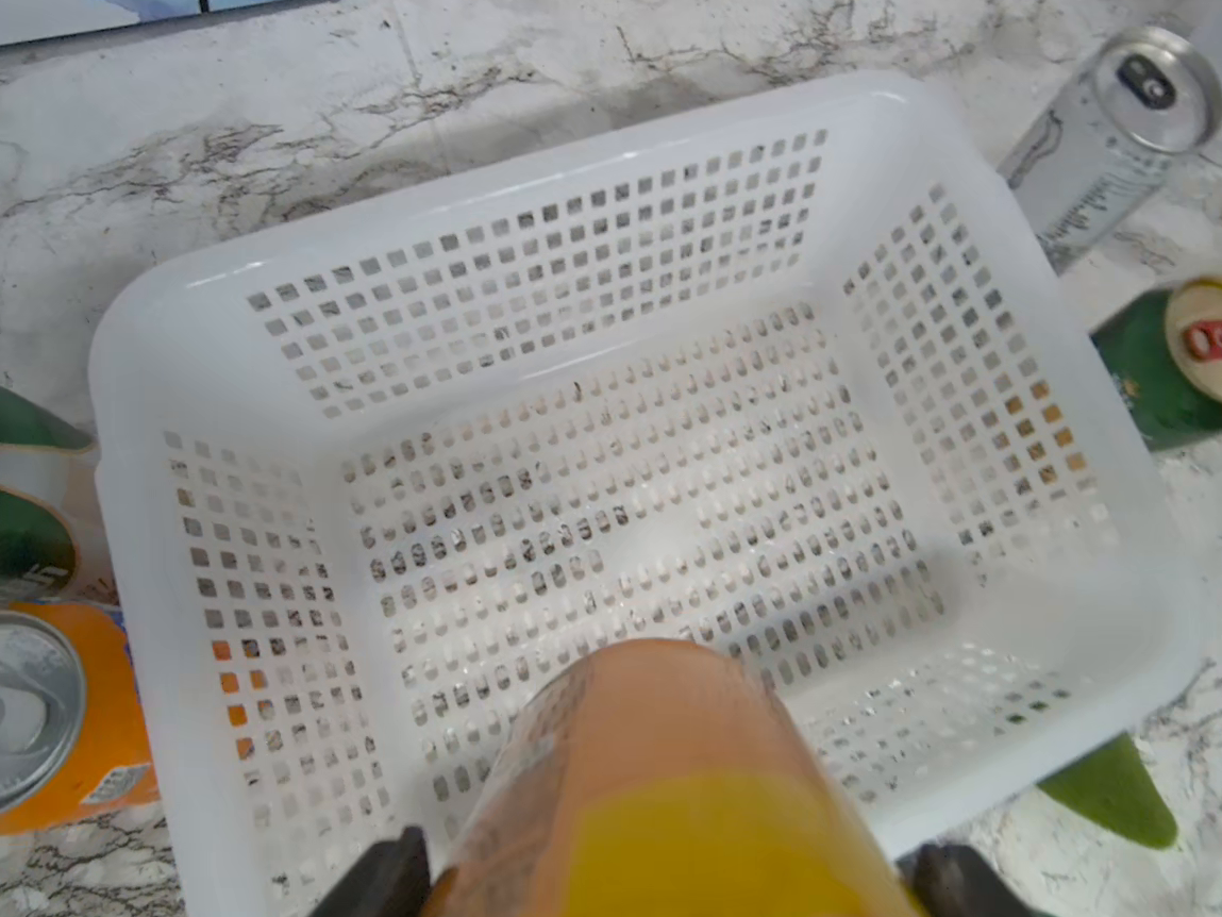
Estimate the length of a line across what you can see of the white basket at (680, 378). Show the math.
True span ≈ 35.6 cm
Edge pixels: (133, 645), (1120, 402)
Span in pixels = √((1120 − 133)² + (645 − 402)²) = 1016 px
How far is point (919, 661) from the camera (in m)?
0.345
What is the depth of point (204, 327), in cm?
25.7
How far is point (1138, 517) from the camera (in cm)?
27.8
